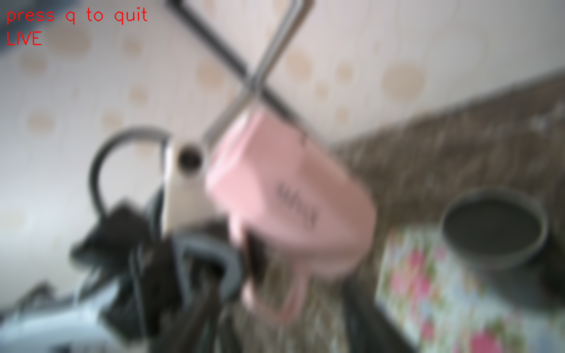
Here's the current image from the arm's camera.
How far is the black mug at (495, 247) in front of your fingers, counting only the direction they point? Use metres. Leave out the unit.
0.073
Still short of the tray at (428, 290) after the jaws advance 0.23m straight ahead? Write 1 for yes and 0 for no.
0
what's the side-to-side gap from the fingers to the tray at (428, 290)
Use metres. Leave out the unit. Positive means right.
0.215
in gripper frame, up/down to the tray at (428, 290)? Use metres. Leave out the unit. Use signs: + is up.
-0.182
